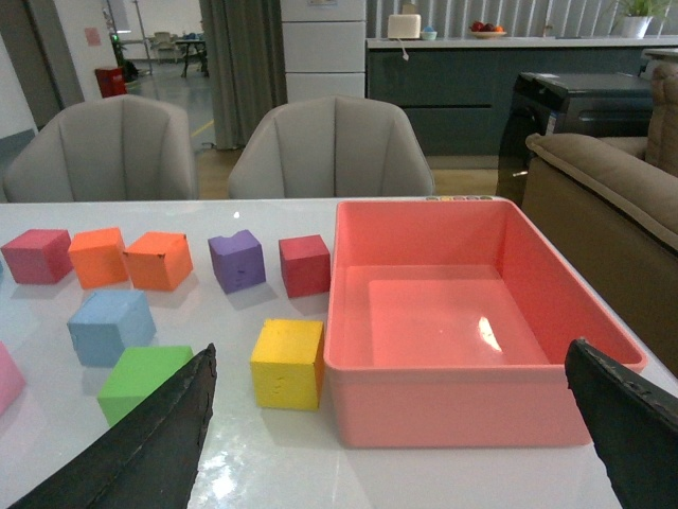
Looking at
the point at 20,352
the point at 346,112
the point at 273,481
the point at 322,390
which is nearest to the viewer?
the point at 273,481

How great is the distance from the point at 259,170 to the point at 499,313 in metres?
0.675

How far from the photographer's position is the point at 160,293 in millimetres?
590

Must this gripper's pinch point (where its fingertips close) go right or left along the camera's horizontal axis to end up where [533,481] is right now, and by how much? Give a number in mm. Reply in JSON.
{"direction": "right", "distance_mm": 152}

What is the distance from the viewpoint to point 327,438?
1.261 feet

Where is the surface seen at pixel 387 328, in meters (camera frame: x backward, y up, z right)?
(-0.517, -0.084, 0.058)

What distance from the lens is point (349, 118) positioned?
1.050 m

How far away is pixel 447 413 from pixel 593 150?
1.385m

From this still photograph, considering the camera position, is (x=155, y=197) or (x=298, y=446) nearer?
(x=298, y=446)

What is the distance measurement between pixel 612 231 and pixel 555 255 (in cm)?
93.2

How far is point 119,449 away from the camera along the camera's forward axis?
6.8 cm

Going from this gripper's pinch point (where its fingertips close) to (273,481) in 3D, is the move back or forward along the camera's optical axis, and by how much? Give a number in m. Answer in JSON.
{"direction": "forward", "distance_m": 0.250}

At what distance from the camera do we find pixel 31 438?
38.9cm

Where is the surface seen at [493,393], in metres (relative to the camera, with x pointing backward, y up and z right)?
(-0.328, -0.105, 0.120)

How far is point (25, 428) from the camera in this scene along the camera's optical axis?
1.304ft

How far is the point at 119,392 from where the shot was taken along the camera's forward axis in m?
0.350

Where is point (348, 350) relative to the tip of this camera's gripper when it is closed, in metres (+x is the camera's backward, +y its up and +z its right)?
(-0.382, -0.081, 0.001)

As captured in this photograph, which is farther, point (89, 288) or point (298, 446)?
point (89, 288)

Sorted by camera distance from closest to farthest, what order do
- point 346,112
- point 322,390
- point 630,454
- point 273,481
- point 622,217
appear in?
1. point 630,454
2. point 273,481
3. point 322,390
4. point 346,112
5. point 622,217

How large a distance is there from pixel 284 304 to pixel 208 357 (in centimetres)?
47.3

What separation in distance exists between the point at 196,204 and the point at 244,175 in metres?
0.155

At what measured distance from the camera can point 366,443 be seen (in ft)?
1.209

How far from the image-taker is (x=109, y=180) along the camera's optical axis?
42.85 inches

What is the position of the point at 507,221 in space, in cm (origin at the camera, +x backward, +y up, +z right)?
(-59.2, 5.4, 23.6)

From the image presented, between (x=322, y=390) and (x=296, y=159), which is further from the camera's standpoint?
(x=296, y=159)

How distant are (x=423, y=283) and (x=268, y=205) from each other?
0.393 metres

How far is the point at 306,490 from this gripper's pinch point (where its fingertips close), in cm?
29.7
